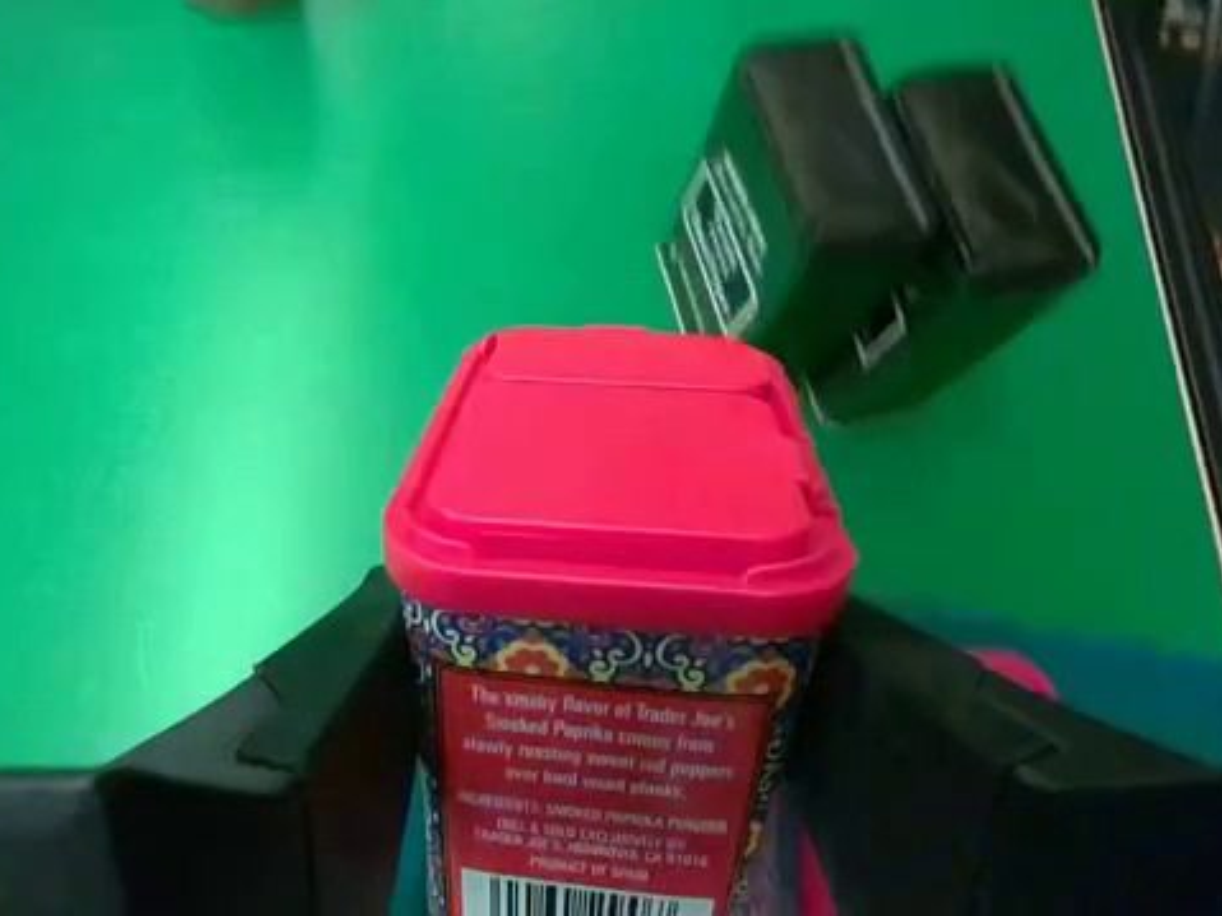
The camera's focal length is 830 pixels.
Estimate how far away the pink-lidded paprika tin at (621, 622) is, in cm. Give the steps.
Physical size ~ 4.0 cm
Endpoints: (406, 622), (827, 622)
Size in the image = 827 - 406 = 421 px
Distance from the camera = focal length * physical size / size in the image = 830 * 4.0 / 421 = 7.9 cm
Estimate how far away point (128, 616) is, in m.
0.217
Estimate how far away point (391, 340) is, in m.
0.249
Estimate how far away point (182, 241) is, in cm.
25.5
